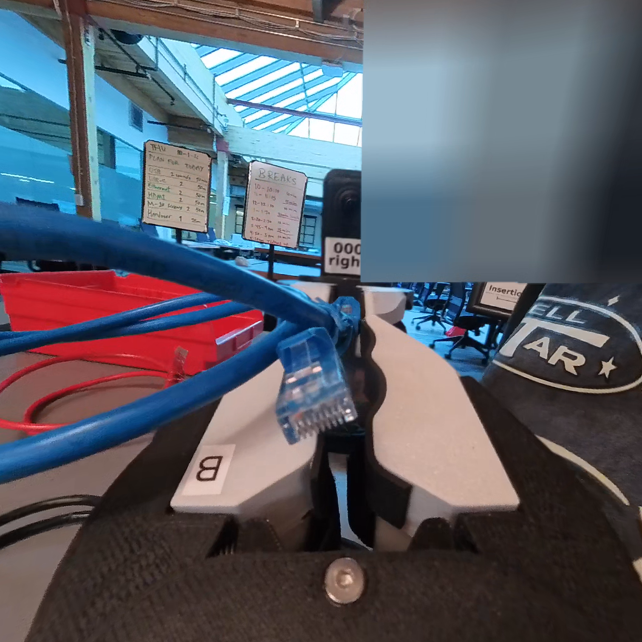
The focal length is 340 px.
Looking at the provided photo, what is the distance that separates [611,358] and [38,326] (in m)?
0.616

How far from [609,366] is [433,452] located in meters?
0.174

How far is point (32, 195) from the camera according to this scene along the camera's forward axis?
503.1cm

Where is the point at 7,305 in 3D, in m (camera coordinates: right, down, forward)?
(-0.402, -0.016, 0.487)

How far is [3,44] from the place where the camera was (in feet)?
15.103

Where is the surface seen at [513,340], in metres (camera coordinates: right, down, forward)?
(0.158, 0.017, 0.263)

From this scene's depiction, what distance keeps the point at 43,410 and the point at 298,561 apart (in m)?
0.407

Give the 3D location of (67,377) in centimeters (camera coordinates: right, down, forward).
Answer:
(-30.0, 7.1, 43.8)

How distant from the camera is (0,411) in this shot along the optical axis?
34.5 cm

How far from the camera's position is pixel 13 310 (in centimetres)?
48.6

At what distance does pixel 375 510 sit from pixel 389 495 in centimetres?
1.0

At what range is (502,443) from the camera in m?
0.069

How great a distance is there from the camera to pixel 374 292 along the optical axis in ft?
0.544

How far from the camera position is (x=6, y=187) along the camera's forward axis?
4.763 meters

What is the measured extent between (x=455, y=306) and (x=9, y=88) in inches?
234.66

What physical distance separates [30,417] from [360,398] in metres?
0.303

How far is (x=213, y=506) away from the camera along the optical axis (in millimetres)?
63

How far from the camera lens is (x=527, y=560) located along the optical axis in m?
0.050
